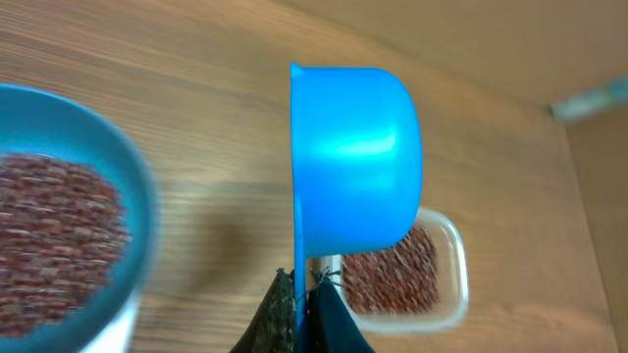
1. Q: distance between the surface at (249, 332) and the surface at (448, 129)? [millimetres] A rough figure will do.
About 500 millimeters.
2. Distance, the surface at (438, 229) to the surface at (533, 303)? [millimetres] A rough figure will do.
About 252 millimeters.
3. Does the camera see the surface at (193, 173) at a greater distance than the surface at (606, 327)? (yes/no)
No.
4. Next: depth of the surface at (448, 129) minus depth of the surface at (438, 229). [millimetres] A rough figure will do.
About 146 millimeters.
5. Say how far the surface at (606, 327) is from the surface at (193, 173). [millimetres] A rough figure will do.
About 679 millimeters.
6. What is the distance between the camera and the surface at (525, 320)? [millimetres] A rough figure will do.
About 446 millimeters.
